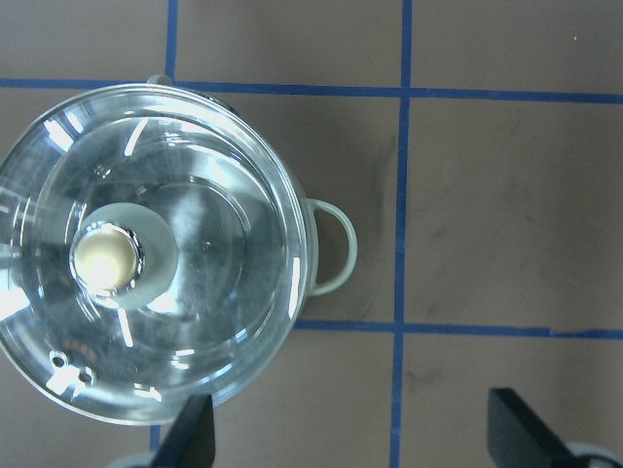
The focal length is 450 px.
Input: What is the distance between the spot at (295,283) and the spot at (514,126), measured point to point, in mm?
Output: approximately 287 millimetres
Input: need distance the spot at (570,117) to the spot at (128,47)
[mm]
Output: approximately 456 millimetres
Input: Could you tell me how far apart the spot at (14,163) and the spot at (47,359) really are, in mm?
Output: approximately 147 millimetres
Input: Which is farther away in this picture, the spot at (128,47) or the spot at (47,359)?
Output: the spot at (128,47)
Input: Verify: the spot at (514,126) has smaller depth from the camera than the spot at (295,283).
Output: no
